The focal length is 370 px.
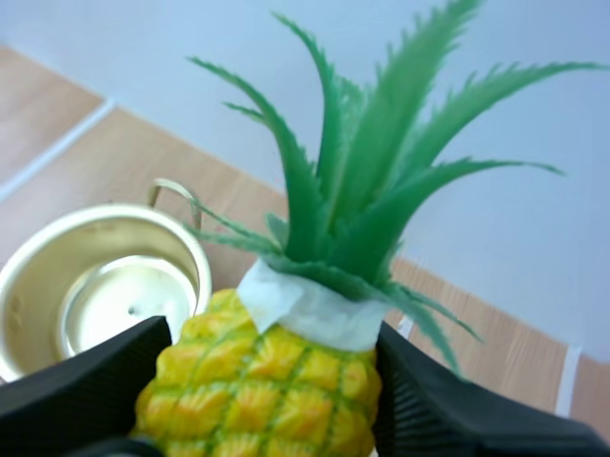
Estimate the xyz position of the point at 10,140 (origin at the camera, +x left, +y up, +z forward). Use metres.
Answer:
(0.352, 0.109, 0.434)

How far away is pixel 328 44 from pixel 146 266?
0.263 metres

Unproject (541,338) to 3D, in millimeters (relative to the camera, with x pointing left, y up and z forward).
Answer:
(-240, -109, 374)

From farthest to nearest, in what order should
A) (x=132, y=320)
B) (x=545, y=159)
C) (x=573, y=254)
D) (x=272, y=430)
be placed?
(x=132, y=320) → (x=573, y=254) → (x=545, y=159) → (x=272, y=430)

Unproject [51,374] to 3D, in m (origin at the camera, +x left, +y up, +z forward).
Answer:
(0.053, -0.030, 0.076)

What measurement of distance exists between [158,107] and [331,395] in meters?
0.442

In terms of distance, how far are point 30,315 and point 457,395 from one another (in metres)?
0.348

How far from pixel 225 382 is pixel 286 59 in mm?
269

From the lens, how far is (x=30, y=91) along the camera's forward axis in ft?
1.553

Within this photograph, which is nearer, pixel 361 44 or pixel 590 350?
pixel 361 44

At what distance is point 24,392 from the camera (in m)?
0.068

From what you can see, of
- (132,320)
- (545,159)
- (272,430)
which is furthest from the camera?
(132,320)

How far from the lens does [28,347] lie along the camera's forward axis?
287mm

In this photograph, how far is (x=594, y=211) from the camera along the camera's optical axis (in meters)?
0.251

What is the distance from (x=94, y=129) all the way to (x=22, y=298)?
245 millimetres

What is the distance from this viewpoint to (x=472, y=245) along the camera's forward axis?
1.111 feet

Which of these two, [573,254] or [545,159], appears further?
[573,254]

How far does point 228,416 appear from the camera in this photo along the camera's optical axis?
71mm

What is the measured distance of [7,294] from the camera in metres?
0.282

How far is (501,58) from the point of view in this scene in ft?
0.682

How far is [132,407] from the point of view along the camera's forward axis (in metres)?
0.096

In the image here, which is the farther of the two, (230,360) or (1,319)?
(1,319)

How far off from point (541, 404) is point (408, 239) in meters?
0.197
